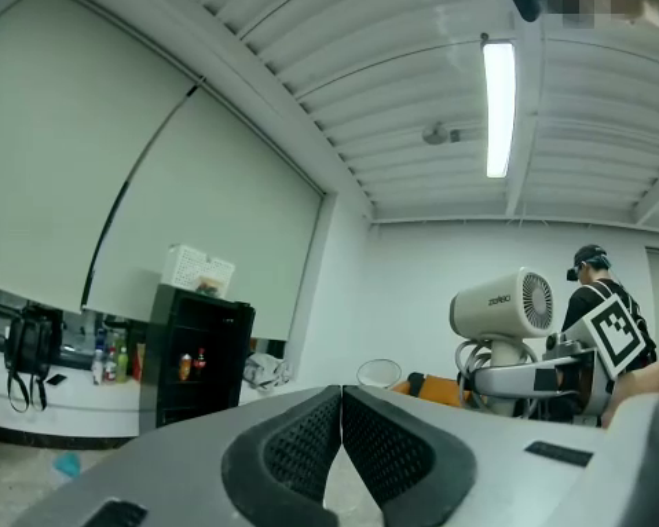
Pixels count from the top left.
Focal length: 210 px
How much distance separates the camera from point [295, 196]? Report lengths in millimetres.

2265mm

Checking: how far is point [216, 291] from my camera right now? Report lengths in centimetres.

104.7cm

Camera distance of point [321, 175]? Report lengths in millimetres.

2374mm

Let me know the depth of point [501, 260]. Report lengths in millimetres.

2215mm

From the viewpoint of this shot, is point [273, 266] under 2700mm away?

Yes

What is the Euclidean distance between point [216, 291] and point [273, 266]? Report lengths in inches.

38.2in

